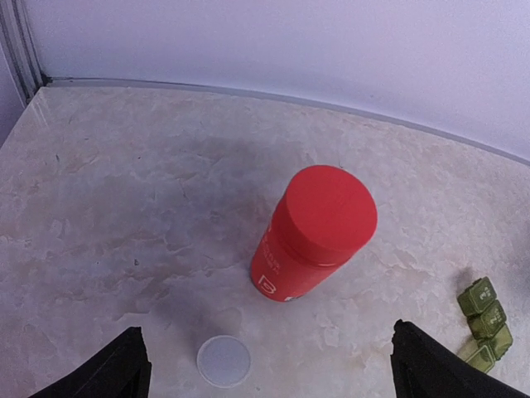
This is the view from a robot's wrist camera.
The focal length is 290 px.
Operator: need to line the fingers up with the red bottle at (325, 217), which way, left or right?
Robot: right
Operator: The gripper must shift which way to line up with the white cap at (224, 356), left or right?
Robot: left
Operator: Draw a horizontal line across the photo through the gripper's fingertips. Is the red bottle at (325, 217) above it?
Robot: yes
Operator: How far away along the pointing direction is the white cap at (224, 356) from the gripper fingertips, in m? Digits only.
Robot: 0.03
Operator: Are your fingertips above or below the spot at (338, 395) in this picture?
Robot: above
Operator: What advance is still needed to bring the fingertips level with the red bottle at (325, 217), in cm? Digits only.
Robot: 6
